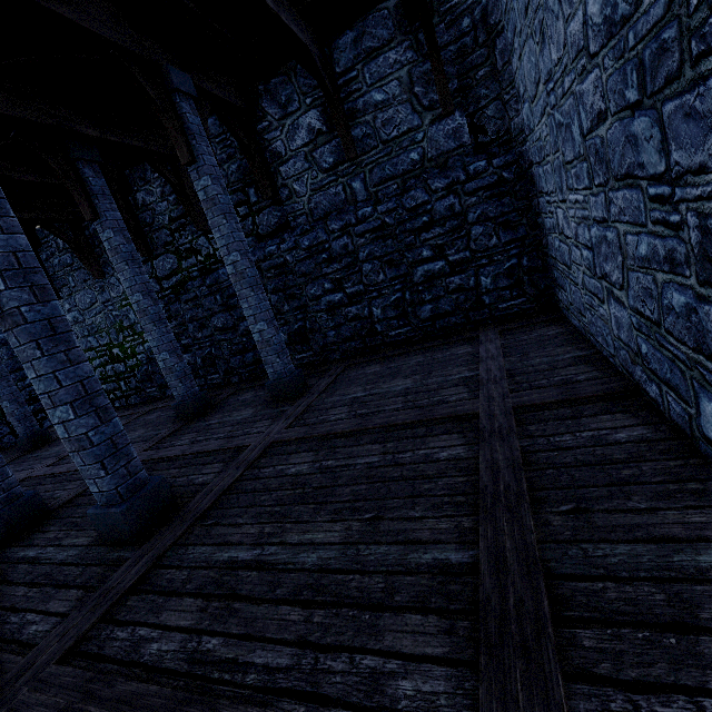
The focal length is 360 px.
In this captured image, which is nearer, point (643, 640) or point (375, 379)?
point (643, 640)

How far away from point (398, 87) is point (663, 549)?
301 inches

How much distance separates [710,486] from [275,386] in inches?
221

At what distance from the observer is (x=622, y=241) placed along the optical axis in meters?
2.78

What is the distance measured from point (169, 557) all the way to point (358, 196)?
6856 millimetres

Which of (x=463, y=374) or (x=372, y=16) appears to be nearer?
(x=463, y=374)

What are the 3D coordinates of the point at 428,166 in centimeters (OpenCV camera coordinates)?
(139, -363, 681)

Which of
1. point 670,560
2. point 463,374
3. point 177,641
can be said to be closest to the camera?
point 670,560

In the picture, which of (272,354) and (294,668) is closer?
(294,668)

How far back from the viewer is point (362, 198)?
7.38m

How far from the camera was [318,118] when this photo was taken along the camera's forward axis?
7.15m

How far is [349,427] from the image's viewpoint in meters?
4.32

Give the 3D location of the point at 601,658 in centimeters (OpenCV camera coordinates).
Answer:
(100, 123, 145)

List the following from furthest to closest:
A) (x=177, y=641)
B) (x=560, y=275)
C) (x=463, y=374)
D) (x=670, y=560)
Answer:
(x=560, y=275), (x=463, y=374), (x=177, y=641), (x=670, y=560)

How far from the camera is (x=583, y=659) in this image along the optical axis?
4.79ft

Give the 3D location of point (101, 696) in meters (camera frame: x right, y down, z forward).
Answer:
(-1.39, 1.87, 1.95)

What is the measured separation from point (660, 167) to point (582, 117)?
4.66 feet

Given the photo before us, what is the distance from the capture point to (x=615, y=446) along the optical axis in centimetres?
259

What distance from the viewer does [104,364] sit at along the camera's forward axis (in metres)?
11.6

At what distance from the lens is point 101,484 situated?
342cm

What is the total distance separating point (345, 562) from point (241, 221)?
8.12 metres

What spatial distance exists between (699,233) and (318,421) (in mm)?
4164

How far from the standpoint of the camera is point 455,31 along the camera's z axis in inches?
242
